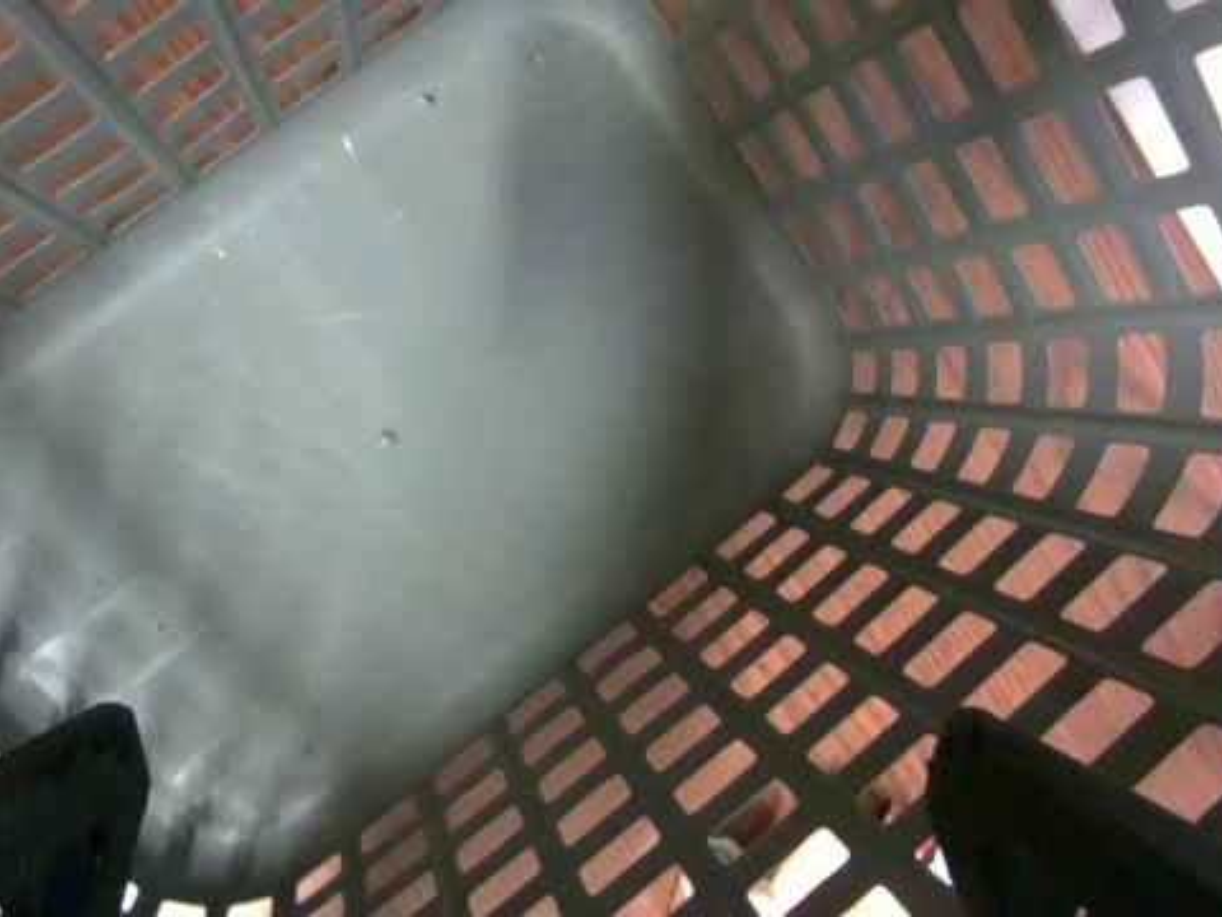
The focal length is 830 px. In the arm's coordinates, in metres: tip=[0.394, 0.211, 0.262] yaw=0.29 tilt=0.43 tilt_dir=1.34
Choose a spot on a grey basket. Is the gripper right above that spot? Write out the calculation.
Grey basket: pixel (1042, 551)
Where the gripper would land: (390, 487)
Offset right in the picture ≈ 0.186 m
Offset up in the picture ≈ -0.005 m
Picture right, in the arm's axes = (cos(yaw), sin(yaw)) = (cos(0.29), sin(0.29)) = (0.958, 0.286)
Picture up, in the arm's axes = (-sin(yaw), cos(yaw)) = (-0.286, 0.958)
Move = offset right × picture right + offset up × picture up = 0.186 × (0.958, 0.286) + (-0.005) × (-0.286, 0.958) = (0.180, 0.048) m
New position = tip + move = (0.394, 0.211) + (0.180, 0.048) = (0.574, 0.259) m
Distance to move = √(0.180² + 0.048²) = 0.186 m
Lined up (within 0.02 m)? 0.186 ≥ 0.02, so no
